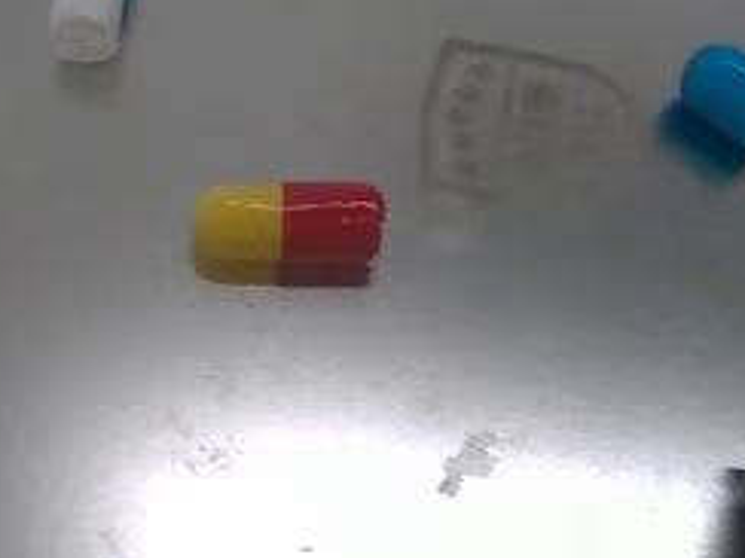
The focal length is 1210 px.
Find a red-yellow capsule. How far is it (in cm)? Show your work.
Location: (309, 221)
Opposite edges: (193, 222), (383, 222)
Apparent size = 383 - 193 = 190 px
Real size ≈ 1.7 cm
Depth = focal length × real size / apparent size = 1210 × 1.7 / 190 = 10.8 cm
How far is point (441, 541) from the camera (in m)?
0.10
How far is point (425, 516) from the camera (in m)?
0.10
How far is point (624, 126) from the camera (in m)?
0.12
